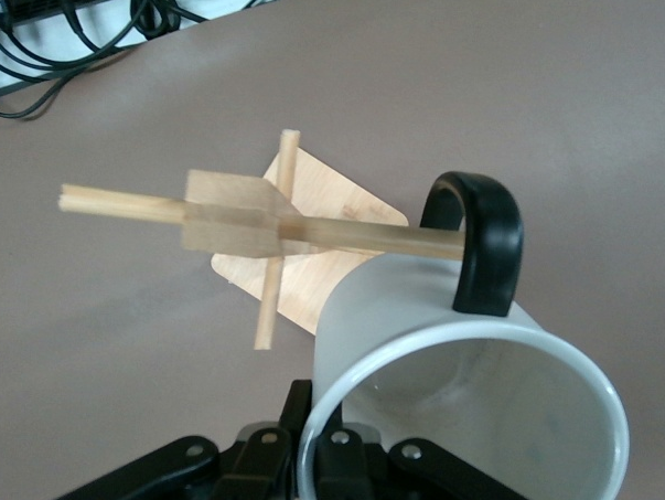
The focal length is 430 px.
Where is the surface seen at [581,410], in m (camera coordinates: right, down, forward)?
(0.081, 0.052, 0.134)

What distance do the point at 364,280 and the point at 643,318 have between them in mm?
449

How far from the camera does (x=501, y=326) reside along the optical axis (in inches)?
4.34

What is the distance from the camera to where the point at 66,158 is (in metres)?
0.48

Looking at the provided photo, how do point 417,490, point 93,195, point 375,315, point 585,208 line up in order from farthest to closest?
1. point 585,208
2. point 93,195
3. point 375,315
4. point 417,490

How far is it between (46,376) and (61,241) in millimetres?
153

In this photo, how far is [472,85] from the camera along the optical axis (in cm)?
47.0

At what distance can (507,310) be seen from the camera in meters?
0.12

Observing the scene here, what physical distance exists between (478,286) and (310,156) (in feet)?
1.23

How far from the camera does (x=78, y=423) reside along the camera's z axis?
0.48 meters

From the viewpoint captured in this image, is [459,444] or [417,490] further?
[459,444]

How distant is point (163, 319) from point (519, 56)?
0.49m

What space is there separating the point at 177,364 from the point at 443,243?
413mm

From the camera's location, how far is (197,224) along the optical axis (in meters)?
0.13

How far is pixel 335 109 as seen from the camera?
474mm

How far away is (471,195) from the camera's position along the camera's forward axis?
0.389 ft

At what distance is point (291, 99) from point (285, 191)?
26.7cm

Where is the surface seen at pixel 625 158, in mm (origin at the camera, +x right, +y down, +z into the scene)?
(325, -102, 465)

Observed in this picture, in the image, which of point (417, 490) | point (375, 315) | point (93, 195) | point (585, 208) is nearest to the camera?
point (417, 490)

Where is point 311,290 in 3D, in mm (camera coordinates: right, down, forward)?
(-22, 44, 462)

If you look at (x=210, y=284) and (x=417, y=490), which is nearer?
(x=417, y=490)

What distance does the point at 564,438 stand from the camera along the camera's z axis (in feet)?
0.47
